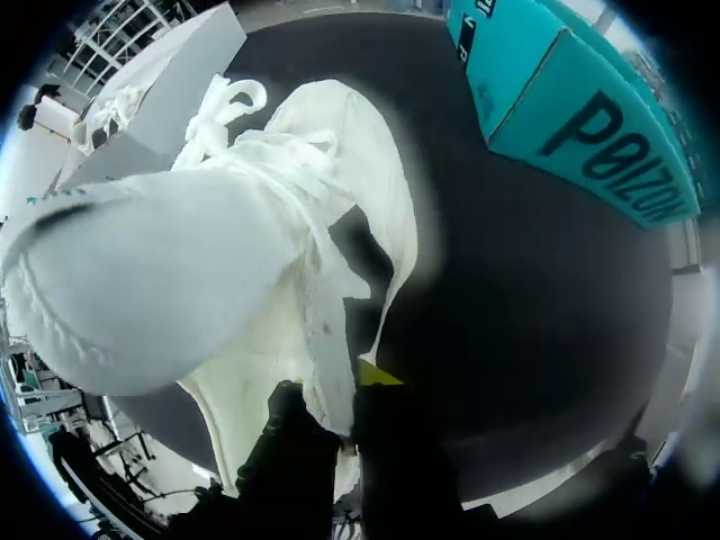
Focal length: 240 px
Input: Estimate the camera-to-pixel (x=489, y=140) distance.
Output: Approximately 0.169 m.
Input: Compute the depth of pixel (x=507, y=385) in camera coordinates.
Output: Approximately 0.166 m.
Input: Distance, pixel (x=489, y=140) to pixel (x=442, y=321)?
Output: Approximately 0.171 m.
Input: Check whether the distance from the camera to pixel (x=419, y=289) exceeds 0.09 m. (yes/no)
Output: Yes.
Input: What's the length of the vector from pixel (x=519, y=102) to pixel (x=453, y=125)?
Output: Approximately 0.082 m.
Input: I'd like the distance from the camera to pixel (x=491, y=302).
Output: Approximately 0.173 m.
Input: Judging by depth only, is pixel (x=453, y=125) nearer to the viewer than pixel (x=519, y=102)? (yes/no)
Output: No.
